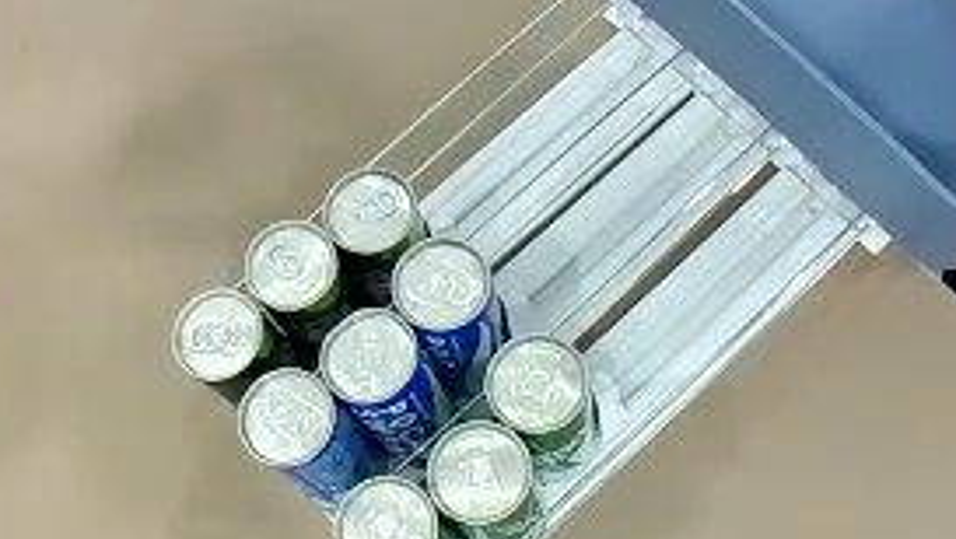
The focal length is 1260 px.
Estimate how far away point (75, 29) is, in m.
0.906
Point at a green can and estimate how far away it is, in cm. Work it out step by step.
Location: (537, 383)
Opposite edges: (488, 402), (593, 402)
Size in pixels = 593 - 488 = 105 px
Actual size ≈ 5.2 cm
Depth = focal length × actual size / size in pixels = 1260 × 5.2 / 105 = 62.4 cm
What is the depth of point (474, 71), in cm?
84.7
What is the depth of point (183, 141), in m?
0.861
